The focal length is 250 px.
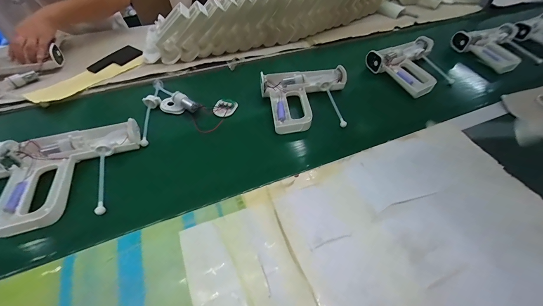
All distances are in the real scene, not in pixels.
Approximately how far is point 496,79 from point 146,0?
5.454ft

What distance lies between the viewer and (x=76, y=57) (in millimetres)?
717

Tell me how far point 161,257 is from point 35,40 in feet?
2.23

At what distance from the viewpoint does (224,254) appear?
357 mm

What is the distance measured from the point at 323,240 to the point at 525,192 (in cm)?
36.8

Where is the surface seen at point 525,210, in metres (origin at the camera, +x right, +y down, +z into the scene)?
(0.414, 0.093, 0.398)

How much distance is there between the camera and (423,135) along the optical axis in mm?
512

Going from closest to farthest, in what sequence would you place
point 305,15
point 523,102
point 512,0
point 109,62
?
1. point 523,102
2. point 109,62
3. point 305,15
4. point 512,0

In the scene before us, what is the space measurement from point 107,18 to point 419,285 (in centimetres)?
108.9

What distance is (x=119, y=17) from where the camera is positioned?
0.90 metres

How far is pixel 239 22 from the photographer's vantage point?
2.320ft

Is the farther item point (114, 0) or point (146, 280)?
point (114, 0)

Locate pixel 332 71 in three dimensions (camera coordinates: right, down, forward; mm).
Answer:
(161, -211, 643)

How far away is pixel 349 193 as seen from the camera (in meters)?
0.42

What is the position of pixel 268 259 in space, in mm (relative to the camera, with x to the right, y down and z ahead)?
(-3, 149, 352)

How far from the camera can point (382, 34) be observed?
33.29 inches

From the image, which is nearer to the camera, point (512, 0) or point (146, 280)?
point (146, 280)

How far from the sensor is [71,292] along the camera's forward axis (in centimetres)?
32.7

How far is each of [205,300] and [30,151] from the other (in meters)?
0.44

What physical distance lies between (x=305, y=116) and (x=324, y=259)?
289 mm

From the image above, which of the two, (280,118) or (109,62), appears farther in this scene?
(109,62)

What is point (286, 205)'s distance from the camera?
410mm

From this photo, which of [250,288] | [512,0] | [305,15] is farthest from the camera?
[512,0]
